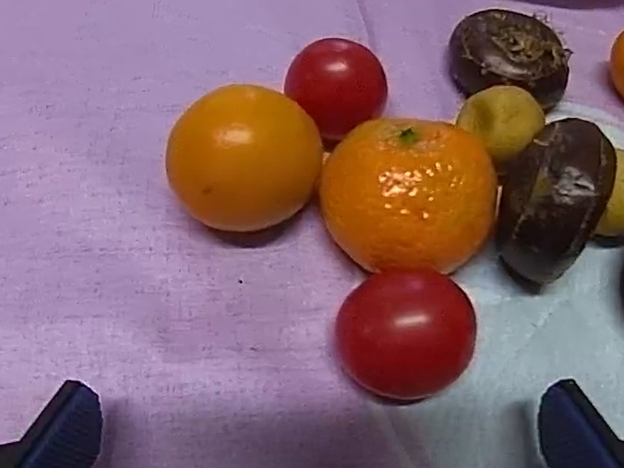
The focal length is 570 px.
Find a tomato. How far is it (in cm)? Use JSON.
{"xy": [406, 328], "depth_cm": 11.3}
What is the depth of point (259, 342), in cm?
13.2
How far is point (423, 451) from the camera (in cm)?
11.9
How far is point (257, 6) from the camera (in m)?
0.200
